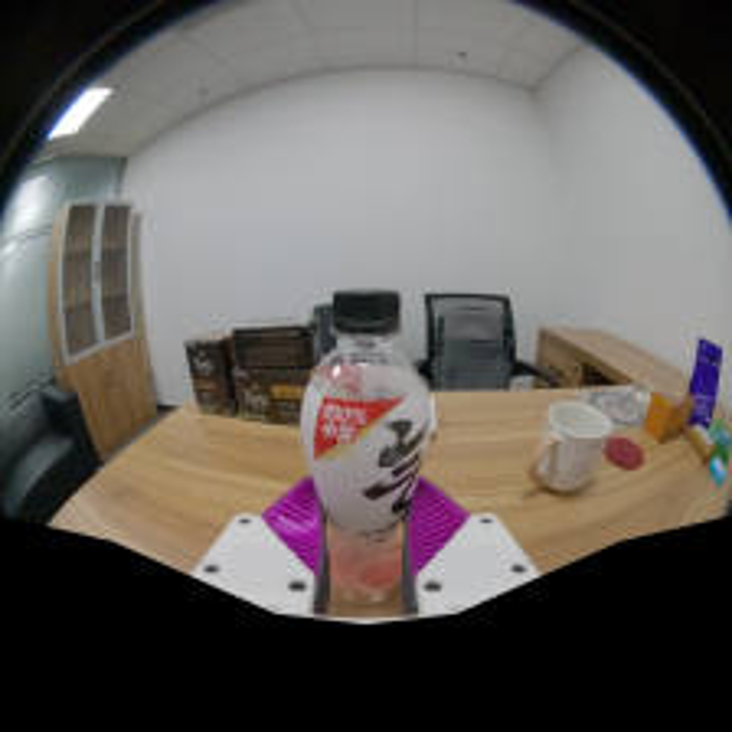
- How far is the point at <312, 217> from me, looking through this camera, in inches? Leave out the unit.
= 59.0
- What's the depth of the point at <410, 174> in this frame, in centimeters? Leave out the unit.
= 136.8
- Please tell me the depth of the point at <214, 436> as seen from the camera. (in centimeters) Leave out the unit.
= 42.1
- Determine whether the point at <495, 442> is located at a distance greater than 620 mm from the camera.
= no
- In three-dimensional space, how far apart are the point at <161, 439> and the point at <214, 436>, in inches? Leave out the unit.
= 4.3
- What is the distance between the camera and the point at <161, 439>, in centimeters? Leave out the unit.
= 39.5
